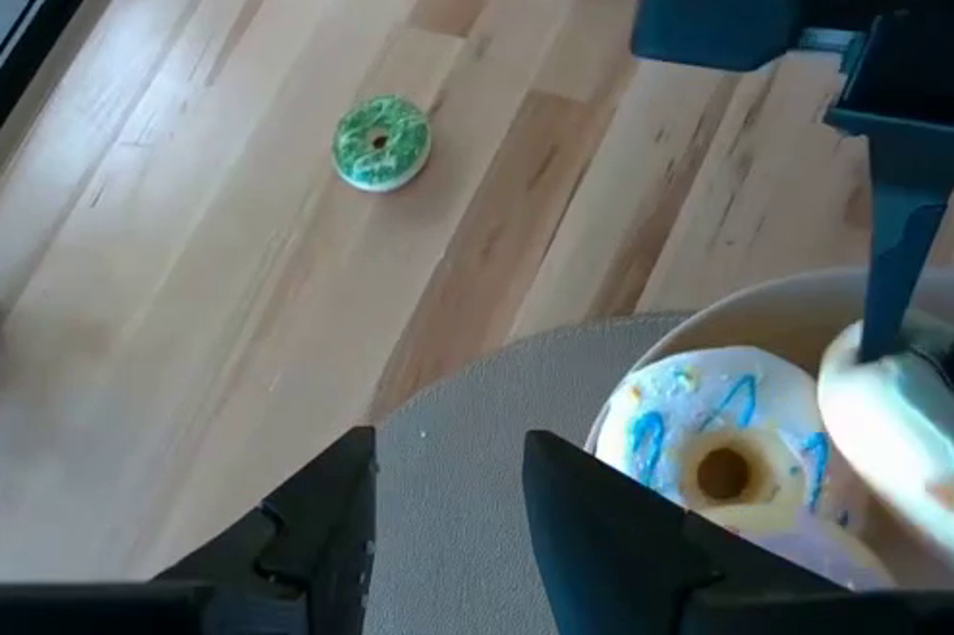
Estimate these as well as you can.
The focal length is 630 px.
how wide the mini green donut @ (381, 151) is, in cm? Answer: Roughly 4.6 centimetres.
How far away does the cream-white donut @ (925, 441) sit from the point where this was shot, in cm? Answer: About 16.0 centimetres from the camera.
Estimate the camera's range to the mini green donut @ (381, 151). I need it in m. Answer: Around 0.296 metres.
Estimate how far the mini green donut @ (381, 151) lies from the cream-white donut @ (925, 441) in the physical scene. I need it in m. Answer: They're about 0.232 metres apart.
